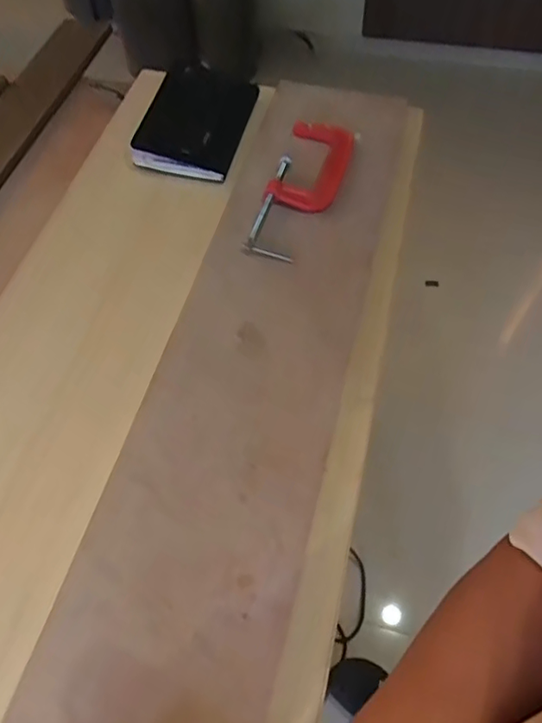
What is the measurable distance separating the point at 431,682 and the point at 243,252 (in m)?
0.54

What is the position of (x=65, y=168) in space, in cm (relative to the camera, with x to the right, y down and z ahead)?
(-36.0, -33.7, 95.5)

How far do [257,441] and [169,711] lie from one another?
0.26 m

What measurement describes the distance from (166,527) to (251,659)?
0.14m

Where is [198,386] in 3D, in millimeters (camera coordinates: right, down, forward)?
(-82, 28, 622)

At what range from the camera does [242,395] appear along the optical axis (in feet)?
2.07

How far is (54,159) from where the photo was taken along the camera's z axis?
0.95 m

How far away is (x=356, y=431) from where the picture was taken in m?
0.60

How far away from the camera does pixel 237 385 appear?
640 millimetres

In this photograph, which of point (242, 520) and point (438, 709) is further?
point (242, 520)

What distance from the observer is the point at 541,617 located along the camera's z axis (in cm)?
31.5

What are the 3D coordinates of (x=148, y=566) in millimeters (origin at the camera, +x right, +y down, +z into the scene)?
(-117, 195, 521)

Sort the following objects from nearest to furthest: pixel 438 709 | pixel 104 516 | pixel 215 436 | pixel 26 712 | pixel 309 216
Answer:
1. pixel 438 709
2. pixel 26 712
3. pixel 104 516
4. pixel 215 436
5. pixel 309 216

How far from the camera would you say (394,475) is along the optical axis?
40.96 inches

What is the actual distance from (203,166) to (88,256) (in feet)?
0.70

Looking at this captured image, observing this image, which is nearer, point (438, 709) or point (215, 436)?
point (438, 709)

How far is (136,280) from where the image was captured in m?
0.80

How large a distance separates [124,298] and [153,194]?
17.2 cm

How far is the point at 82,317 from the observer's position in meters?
0.75

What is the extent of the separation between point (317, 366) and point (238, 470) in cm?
16.8

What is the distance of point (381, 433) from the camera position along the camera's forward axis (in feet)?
3.30

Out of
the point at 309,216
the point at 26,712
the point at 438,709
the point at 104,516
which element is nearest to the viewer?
the point at 438,709

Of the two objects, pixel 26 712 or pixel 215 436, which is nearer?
pixel 26 712
